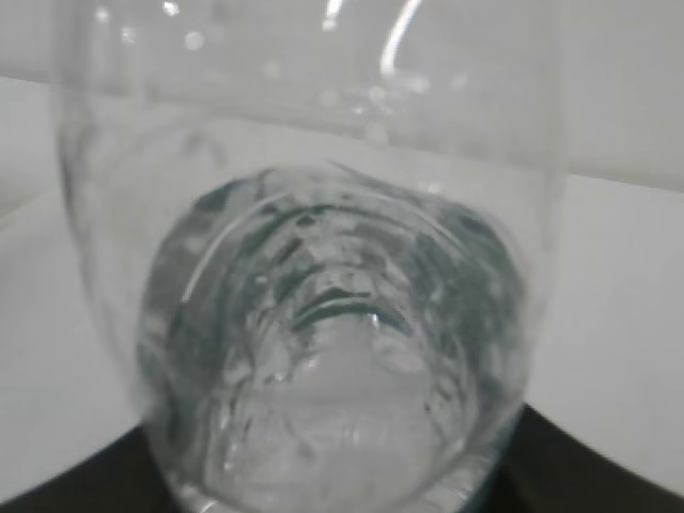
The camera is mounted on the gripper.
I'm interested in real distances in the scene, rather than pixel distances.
<question>How far does the spot at column 180, row 16 sit from the spot at column 308, row 96? Roughly is fine. Write numbers in words.</question>
<answer>Eleven centimetres</answer>
<question>What's the z-distance of the spot at column 180, row 16 from the camera? Roughly is fine. Write numbers in words.</question>
<answer>Thirty-nine centimetres</answer>
<question>How far is the spot at column 372, row 74 from where the picture was taken? Roughly is fine. Write numbers in words.</question>
<answer>Thirty-nine centimetres</answer>
<question>Which is further off, the spot at column 608, row 491 or the spot at column 635, row 189?</question>
<answer>The spot at column 635, row 189</answer>
<question>What's the z-distance of the spot at column 302, row 79 from the camera? Roughly is fine. Write numbers in words.</question>
<answer>Forty centimetres</answer>
